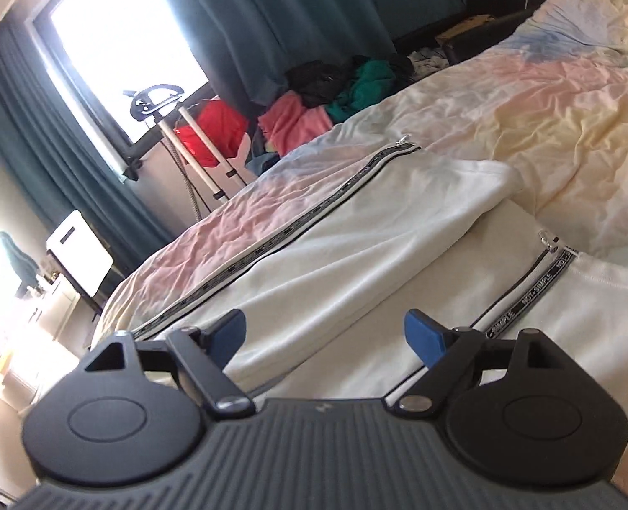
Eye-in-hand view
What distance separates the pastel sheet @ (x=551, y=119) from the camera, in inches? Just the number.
13.4
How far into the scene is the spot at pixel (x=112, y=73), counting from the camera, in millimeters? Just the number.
1343
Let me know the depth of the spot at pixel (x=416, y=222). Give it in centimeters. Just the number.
34.9
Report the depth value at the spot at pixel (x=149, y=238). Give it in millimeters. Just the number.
1755
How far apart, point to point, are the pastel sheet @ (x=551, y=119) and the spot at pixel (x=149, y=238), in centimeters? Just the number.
198.5
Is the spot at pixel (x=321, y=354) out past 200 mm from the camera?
Yes
